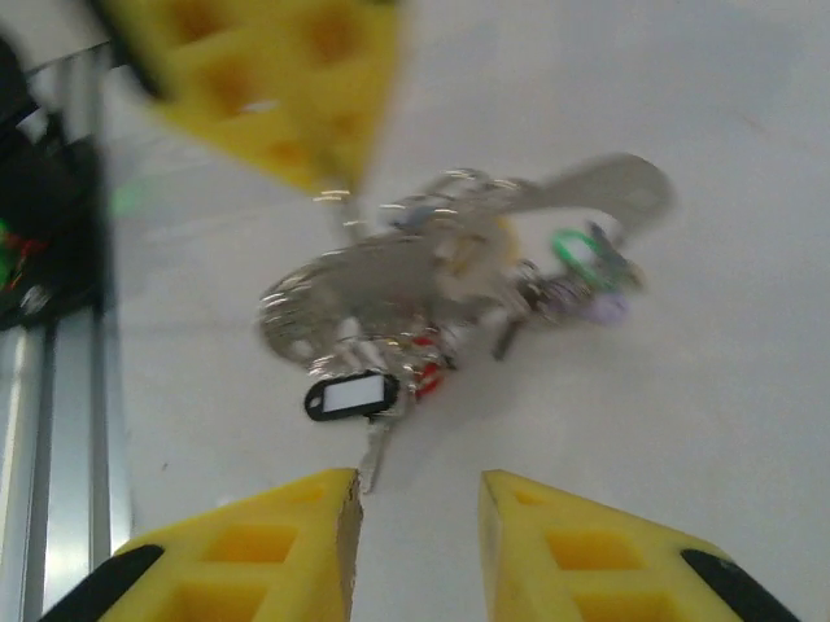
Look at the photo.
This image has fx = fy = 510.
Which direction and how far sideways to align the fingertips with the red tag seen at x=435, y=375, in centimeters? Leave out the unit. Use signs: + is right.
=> 0.8
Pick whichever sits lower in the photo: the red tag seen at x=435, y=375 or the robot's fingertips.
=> the robot's fingertips
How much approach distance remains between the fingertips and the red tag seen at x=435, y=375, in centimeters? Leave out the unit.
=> 13.7
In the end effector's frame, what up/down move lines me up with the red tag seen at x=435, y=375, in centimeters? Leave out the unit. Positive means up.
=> -6.6
